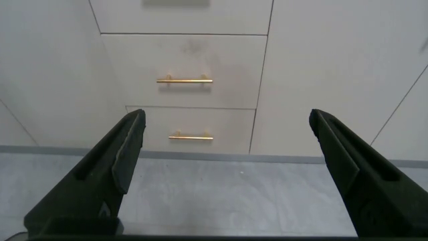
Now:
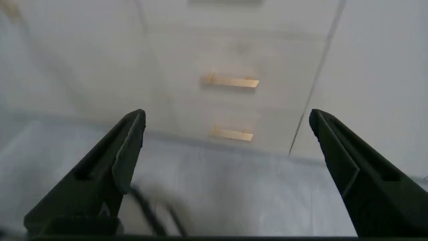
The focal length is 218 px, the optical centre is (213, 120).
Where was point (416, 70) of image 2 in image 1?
[335, 59]
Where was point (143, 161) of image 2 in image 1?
hidden
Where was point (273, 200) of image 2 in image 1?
[239, 199]
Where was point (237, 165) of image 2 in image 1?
[201, 172]
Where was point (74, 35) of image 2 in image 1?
[19, 43]
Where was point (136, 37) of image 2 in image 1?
[91, 42]
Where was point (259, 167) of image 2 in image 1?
[222, 170]
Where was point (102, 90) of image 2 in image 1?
[52, 104]
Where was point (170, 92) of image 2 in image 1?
[128, 99]
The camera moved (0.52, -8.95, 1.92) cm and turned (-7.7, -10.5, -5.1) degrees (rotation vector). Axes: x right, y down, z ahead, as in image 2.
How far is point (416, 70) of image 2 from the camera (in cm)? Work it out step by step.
Match in image 1: (335, 59)
Lens distortion: small
With the camera's turn undone = (335, 59) rotated by (7.7, 10.5, 5.1) degrees = (410, 30)
Disparity in y = 30 - 70 = -40 px
Pixels from centre = 30 - 120 = -90 px
Depth = (focal length * move down - pixels from centre * move ahead) / disparity = (218 * (-8.95) - (-90) * 1.92) / (-40) = (-1951.1 - (-172.8)) / (-40) = -1778.3 / (-40) = 44.5 cm
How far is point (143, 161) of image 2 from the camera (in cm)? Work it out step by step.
Match in image 1: hidden, so can't triangulate
Depth ~ 91.6 cm
